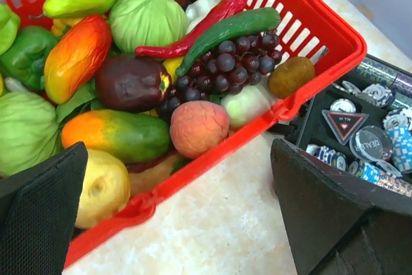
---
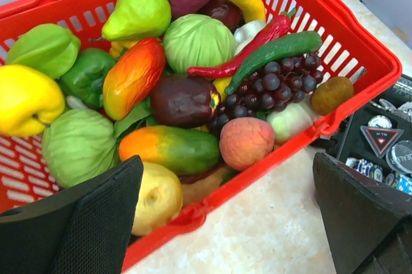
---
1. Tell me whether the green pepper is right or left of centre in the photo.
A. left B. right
A
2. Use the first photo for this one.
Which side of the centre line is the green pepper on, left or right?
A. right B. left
B
